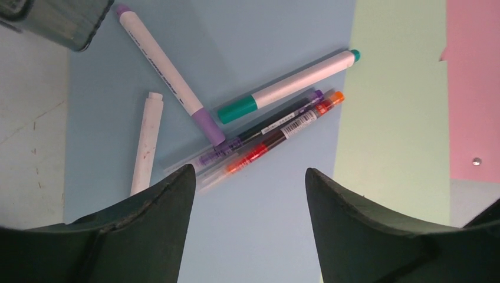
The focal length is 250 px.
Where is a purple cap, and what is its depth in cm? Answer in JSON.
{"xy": [202, 117], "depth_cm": 19.7}
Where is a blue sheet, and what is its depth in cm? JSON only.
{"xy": [233, 42], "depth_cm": 20.0}
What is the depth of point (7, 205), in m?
0.191
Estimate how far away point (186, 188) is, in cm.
12.8
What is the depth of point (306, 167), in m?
0.219
